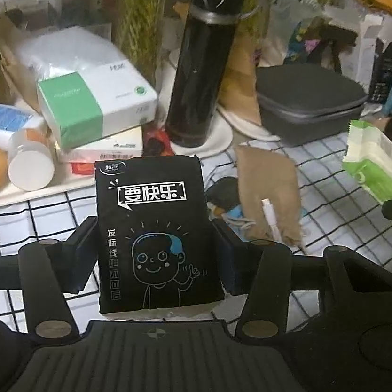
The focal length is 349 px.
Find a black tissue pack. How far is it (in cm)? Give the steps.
Location: (156, 232)
Endpoints: (98, 238), (214, 234)
Apparent size = √((214 - 98)² + (238 - 234)²) = 116 px
Physical size ≈ 4.7 cm
Distance from the camera = focal length · physical size / apparent size = 349 · 4.7 / 116 = 14.1 cm
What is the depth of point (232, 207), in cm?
39.6
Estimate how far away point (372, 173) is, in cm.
22.6
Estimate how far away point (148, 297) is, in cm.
12.5
